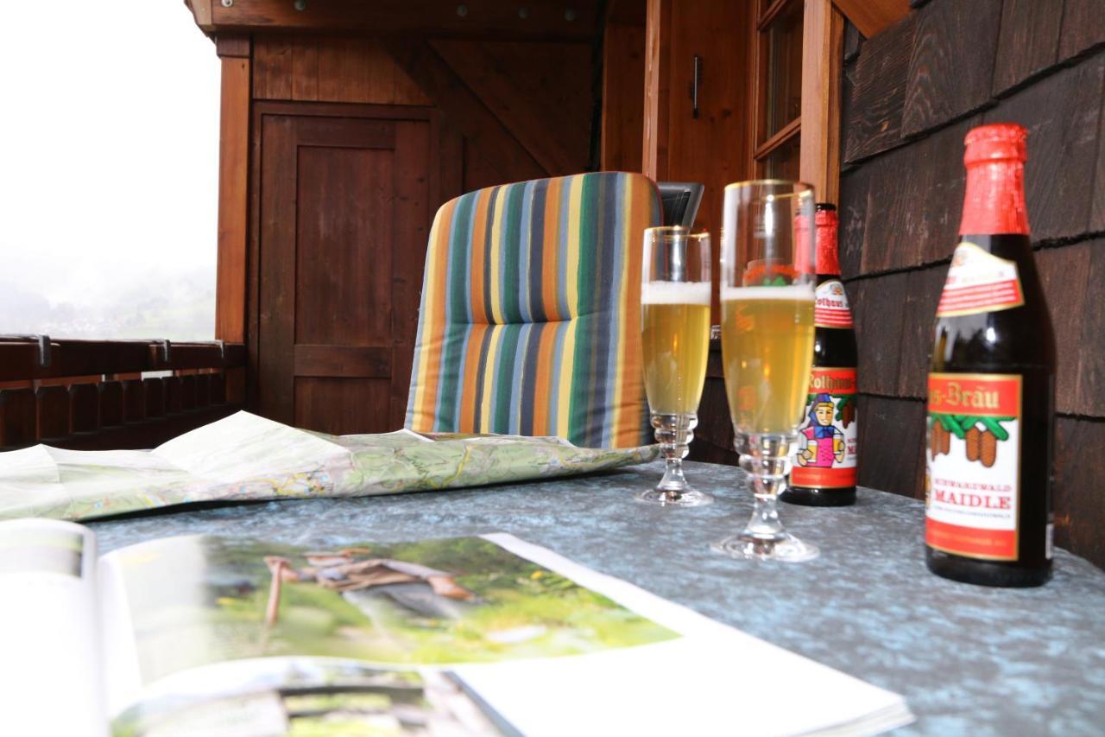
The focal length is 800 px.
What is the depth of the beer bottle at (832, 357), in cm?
76.7
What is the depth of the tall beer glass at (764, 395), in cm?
57.6
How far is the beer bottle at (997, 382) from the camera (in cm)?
52.1
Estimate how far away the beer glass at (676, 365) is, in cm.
79.2
